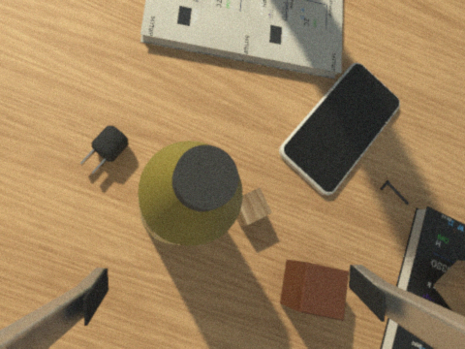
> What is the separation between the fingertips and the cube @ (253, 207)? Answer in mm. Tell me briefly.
The cube @ (253, 207) sits 149 mm from the gripper's fingertips.
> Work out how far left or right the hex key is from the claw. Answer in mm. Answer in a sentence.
With respect to the gripper tips, the lateral displacement of the hex key is 188 mm to the right.
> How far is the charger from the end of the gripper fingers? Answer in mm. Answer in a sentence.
The distance separating the charger from the fingertips is 177 mm.
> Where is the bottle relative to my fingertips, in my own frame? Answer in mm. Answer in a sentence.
Getting the fingertips onto the bottle requires moving 15 mm to the left, 40 mm up and 3 mm forward.
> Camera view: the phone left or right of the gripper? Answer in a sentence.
The side of the gripper that the phone is on is the right.
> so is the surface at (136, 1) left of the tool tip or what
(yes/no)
Yes.
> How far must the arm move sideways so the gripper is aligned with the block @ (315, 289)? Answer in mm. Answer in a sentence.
To be in line with the block @ (315, 289), the fingertips should slide 79 mm to the right.
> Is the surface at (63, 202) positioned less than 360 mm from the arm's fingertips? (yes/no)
Yes.
